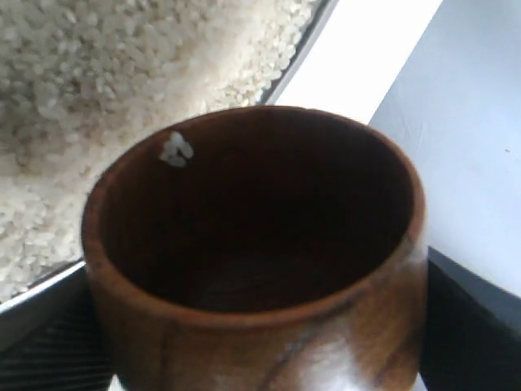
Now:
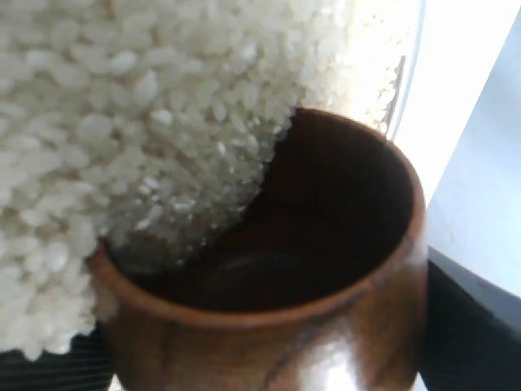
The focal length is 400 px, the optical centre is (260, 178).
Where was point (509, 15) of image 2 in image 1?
out of view
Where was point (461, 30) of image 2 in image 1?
out of view
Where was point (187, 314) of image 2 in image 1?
on the gripper
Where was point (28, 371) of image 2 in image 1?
on the gripper
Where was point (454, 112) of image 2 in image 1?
out of view
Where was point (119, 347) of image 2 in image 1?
on the gripper
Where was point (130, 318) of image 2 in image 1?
on the gripper
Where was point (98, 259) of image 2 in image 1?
on the gripper
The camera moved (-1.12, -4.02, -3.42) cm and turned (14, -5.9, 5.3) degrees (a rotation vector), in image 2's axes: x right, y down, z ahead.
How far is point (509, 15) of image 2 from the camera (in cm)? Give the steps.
Match in image 1: out of view, so can't triangulate
Depth by eye ~ 34.1 cm
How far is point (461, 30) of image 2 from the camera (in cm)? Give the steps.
Match in image 1: out of view, so can't triangulate
Depth by eye ~ 27.8 cm
